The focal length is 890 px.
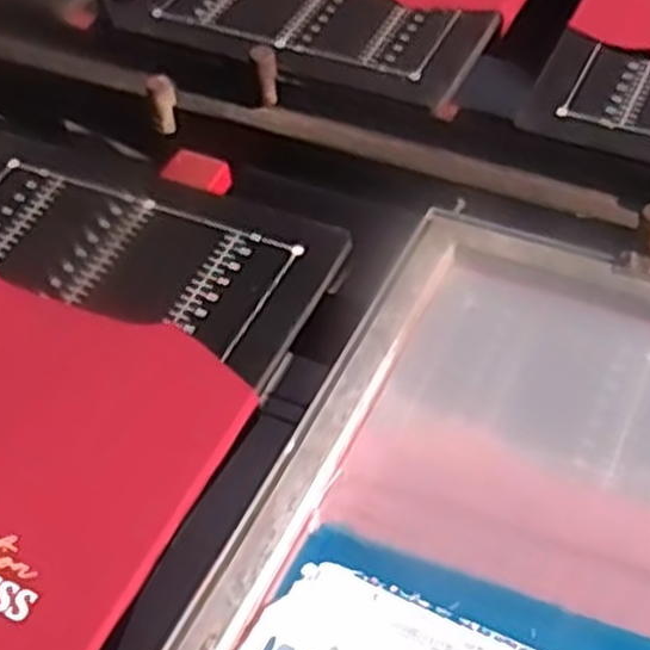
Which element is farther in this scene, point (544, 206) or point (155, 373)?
point (544, 206)

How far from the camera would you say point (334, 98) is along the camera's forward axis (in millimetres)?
972

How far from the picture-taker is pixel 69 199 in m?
0.903

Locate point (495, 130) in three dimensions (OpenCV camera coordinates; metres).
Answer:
(0.170, -0.186, 0.931)

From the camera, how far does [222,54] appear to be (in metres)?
1.029

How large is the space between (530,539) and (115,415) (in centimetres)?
34.3

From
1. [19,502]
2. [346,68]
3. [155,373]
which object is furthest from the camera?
[346,68]

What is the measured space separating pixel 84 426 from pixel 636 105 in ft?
2.037

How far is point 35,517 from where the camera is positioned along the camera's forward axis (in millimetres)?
663

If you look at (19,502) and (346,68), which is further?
(346,68)

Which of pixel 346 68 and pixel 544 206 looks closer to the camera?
pixel 544 206

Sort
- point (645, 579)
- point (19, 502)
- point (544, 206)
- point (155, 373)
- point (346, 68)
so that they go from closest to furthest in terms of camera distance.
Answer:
1. point (645, 579)
2. point (19, 502)
3. point (155, 373)
4. point (544, 206)
5. point (346, 68)

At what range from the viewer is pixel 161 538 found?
644 millimetres

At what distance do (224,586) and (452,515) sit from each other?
0.175m

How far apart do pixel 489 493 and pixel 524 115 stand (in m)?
0.435

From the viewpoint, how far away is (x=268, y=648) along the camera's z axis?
0.580 m

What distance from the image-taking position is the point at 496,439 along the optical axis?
2.249 feet

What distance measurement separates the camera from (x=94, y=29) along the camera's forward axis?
43.05 inches

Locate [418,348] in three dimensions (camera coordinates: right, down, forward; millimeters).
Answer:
(77, 22, 745)

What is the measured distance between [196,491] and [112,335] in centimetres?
17.9

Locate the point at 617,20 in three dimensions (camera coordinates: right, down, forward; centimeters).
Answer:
(30.9, -31.2, 100.8)

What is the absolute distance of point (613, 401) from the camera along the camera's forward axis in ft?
2.259

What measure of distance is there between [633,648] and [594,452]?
0.155 metres
